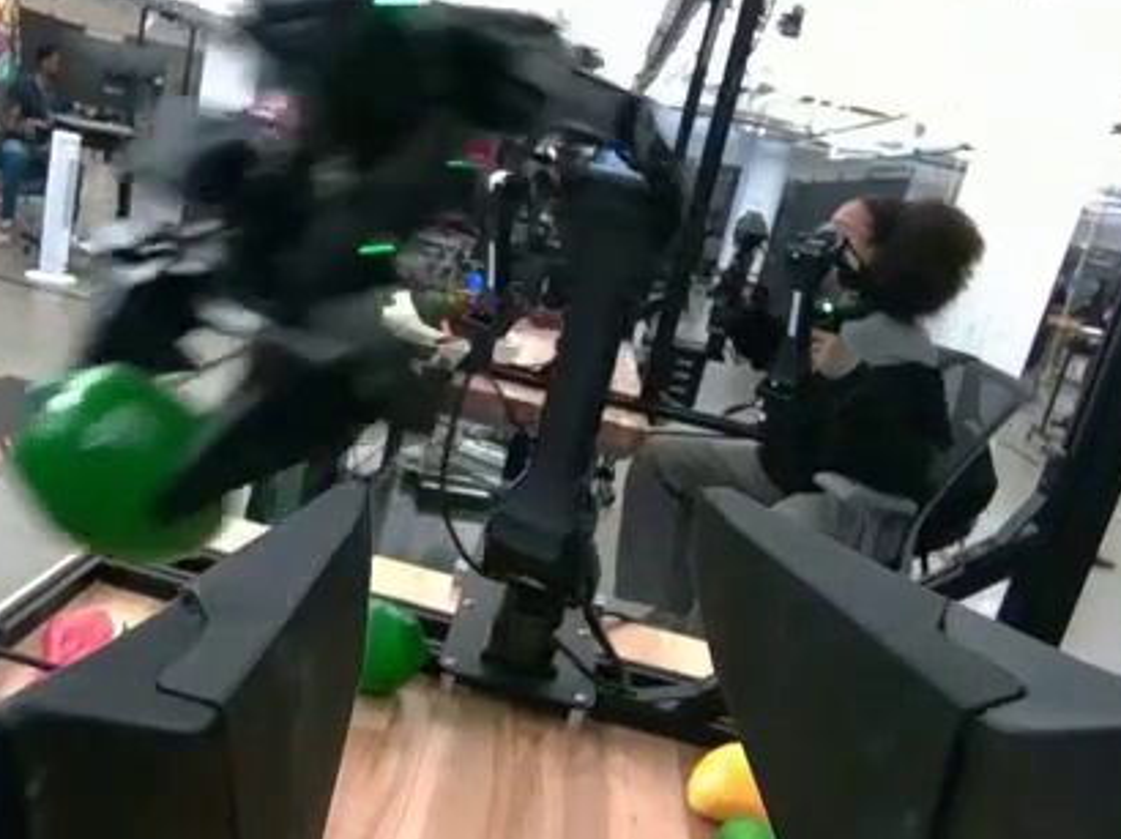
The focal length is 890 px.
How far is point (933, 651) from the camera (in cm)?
6.6
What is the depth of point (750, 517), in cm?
9.4
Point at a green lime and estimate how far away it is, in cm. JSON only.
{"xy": [392, 627], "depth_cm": 68.2}
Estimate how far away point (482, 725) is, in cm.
67.9
